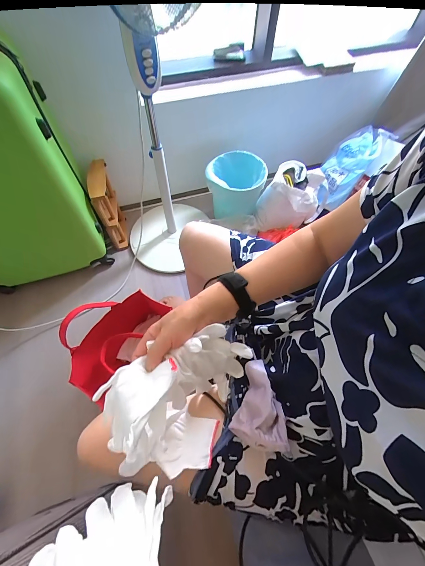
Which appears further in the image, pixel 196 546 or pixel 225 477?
pixel 196 546

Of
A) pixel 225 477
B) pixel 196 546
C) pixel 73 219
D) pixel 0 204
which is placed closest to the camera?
pixel 225 477

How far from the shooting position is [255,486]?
371mm

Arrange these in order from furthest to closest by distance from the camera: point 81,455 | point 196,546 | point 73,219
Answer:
point 73,219 → point 196,546 → point 81,455

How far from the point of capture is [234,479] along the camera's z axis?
0.373 metres

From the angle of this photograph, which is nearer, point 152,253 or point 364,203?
point 364,203

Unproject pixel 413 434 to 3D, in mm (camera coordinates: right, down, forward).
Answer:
(134, 101, 178)

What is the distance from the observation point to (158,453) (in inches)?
15.17

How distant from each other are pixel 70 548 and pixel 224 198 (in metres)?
1.115

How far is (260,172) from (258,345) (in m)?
0.833

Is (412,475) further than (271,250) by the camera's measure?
No

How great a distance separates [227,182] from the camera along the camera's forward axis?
1056mm

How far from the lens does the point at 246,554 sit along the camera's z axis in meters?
0.405

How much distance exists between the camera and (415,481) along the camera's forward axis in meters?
0.174

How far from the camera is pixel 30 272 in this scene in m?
0.989

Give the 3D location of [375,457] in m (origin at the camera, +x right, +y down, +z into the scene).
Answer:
(0.120, 0.129, 0.196)

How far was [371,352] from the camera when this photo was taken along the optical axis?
211 millimetres

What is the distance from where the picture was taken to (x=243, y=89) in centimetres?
99.1

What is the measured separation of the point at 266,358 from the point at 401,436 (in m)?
0.290

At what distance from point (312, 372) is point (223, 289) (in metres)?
0.160

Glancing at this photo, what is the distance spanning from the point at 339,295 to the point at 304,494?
0.297 m

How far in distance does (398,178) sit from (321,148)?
1298 millimetres

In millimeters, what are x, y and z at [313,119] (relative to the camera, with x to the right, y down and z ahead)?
(460, -742, 1211)
